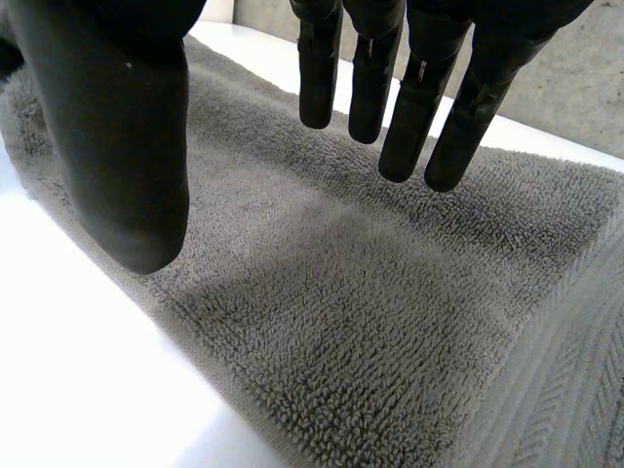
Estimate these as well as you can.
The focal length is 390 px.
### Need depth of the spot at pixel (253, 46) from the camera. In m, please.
It's 0.712 m away.

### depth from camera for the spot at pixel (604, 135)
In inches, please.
20.9 in from the camera.

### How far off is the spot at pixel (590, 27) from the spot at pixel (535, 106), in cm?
They're about 11.1 cm apart.

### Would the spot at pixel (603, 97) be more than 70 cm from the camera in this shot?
no

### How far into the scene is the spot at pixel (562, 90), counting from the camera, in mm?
Depth: 545 mm.

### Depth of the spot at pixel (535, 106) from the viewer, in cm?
Around 57.2 cm.

